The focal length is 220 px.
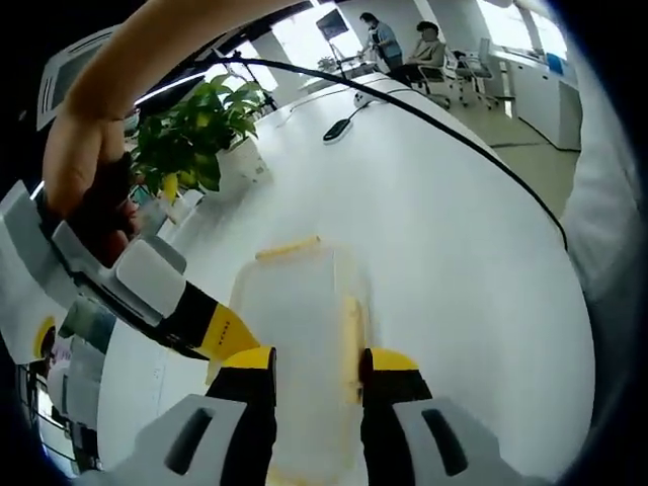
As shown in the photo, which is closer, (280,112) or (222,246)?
(222,246)

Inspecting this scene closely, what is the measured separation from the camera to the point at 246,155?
418 millimetres

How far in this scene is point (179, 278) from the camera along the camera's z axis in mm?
70

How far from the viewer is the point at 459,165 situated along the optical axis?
243 mm

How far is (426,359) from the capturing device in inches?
5.47

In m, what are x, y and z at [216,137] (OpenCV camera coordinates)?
(-0.222, -0.241, 0.371)

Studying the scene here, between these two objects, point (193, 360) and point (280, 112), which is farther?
point (280, 112)

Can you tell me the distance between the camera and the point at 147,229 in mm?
2032

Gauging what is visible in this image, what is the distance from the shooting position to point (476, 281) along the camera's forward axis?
0.153 meters

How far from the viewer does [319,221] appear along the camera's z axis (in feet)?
0.980

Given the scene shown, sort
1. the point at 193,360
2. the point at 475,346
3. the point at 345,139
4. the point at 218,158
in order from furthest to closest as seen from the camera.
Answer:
the point at 345,139 → the point at 218,158 → the point at 193,360 → the point at 475,346

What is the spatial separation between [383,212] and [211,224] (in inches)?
16.48

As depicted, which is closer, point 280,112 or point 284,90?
point 280,112

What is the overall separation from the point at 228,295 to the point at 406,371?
27.4cm

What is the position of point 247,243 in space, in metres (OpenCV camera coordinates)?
(-0.123, -0.012, 0.348)

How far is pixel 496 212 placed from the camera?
17.8 centimetres

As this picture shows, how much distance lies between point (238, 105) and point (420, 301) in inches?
19.77

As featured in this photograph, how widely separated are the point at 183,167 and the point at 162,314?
0.396 m

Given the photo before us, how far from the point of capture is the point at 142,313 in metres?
0.060

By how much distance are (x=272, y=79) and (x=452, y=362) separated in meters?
4.494

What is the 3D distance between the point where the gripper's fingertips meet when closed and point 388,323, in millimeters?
80

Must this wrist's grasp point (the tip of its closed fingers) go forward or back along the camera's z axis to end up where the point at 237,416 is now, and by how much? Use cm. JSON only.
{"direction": "back", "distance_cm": 7.9}

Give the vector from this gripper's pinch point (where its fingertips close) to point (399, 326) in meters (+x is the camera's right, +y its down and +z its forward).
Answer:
(0.070, 0.015, 0.043)

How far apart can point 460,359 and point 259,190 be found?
1.542ft

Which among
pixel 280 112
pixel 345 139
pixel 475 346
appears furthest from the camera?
pixel 280 112

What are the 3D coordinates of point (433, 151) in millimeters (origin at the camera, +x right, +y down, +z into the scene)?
(184, -161, 286)

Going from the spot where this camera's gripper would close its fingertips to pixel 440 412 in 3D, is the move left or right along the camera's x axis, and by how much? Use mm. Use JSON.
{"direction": "right", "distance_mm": 43}
